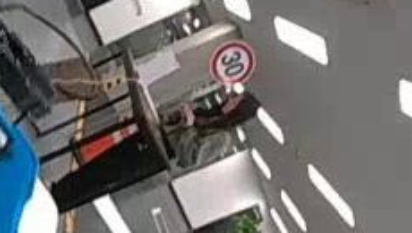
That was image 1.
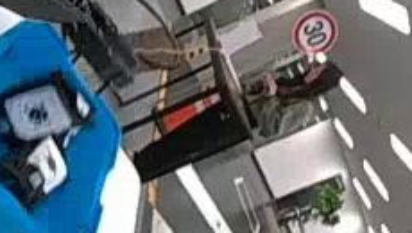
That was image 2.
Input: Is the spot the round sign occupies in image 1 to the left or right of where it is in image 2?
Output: left
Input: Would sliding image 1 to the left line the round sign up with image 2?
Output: no
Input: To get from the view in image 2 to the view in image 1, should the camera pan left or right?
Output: right
